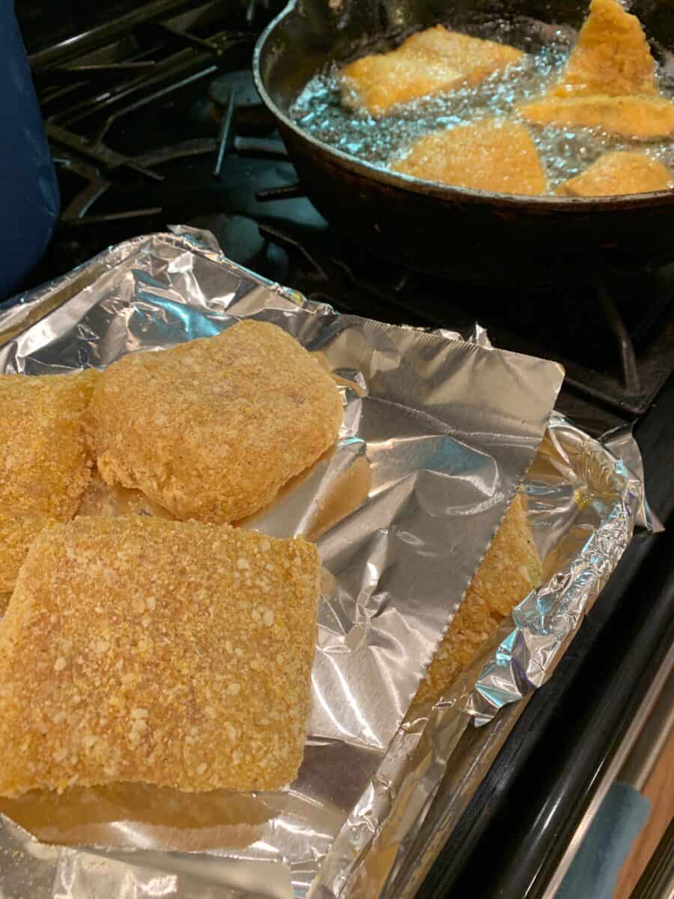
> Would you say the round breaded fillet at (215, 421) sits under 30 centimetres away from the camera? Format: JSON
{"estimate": false}
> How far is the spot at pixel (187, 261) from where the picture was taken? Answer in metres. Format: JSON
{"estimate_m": 0.510}
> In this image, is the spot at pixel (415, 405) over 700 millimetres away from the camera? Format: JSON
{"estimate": false}
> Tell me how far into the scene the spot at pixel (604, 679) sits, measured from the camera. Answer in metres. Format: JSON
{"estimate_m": 0.384}
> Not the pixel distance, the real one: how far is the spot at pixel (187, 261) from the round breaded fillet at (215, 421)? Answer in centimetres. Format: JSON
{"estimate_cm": 14.2}
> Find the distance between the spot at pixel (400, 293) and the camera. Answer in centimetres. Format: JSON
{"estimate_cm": 50.4}
